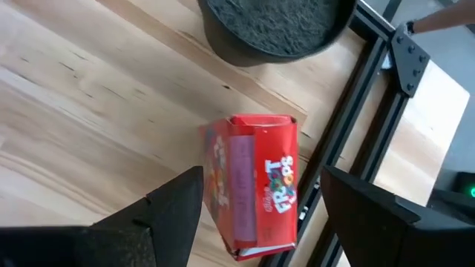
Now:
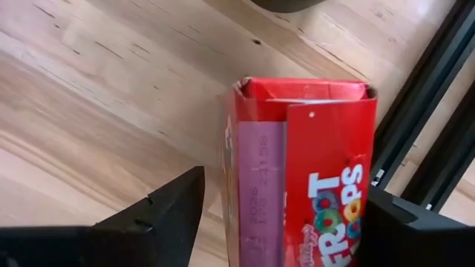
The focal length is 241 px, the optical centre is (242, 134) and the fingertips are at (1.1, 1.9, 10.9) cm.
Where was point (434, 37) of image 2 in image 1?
[347, 83]
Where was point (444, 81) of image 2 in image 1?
[356, 112]
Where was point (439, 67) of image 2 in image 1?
[350, 102]
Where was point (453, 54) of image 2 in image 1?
[358, 94]
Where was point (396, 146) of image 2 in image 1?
[329, 158]
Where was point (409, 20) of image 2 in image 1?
[330, 72]
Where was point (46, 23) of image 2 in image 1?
[67, 74]
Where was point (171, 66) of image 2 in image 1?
[163, 105]
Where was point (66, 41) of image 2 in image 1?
[82, 87]
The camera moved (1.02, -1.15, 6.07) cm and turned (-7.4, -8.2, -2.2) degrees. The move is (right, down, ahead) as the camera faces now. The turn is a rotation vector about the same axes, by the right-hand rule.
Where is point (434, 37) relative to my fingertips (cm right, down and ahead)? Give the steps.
Same point in image 1: (347, 83)
Lens distortion: small
Without the rotation = (347, 83) rotated by (7.4, 8.2, 2.2) degrees = (399, 49)
Parallax in x = 399 - 434 = -35 px
Pixels from centre = 399 - 242 = 157 px
Depth = (focal length · move right - pixels from centre · move ahead) / parallax = (241 · 1.02 - 157 · 6.07) / (-35) = (245.82 - 952.99) / (-35) = -707.17 / (-35) = 20.2 cm
Right of the camera = (x - centre x) · depth / focal length = (434 - 242) · 20.2 / 241 = 16.1 cm
Down from the camera = (y - centre y) · depth / focal length = (37 - 134) · 20.2 / 241 = -8.1 cm
From the fingertips = (right, down, depth) - fingertips = (16.1, -8.1, 20.2) - (1.1, 1.9, 10.9) = (15.0, -10.0, 9.3) cm
Between the fingers? no
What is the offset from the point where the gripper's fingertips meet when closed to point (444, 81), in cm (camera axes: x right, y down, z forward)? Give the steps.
Same point in image 1: (356, 112)
Lens distortion: small
Without the rotation = (356, 112) rotated by (7.4, 8.2, 2.2) degrees = (406, 82)
Parallax in x = 406 - 444 = -38 px
Pixels from centre = 406 - 242 = 164 px
Depth = (focal length · move right - pixels from centre · move ahead) / parallax = (241 · 1.02 - 164 · 6.07) / (-38) = (245.82 - 995.48) / (-38) = -749.66 / (-38) = 19.7 cm
Right of the camera ≈ 16.7 cm
Down from the camera ≈ -4.3 cm
From the fingertips = (right, down, depth) - fingertips = (16.7, -4.3, 19.7) - (1.1, 1.9, 10.9) = (15.6, -6.2, 8.8) cm
Between the fingers? no
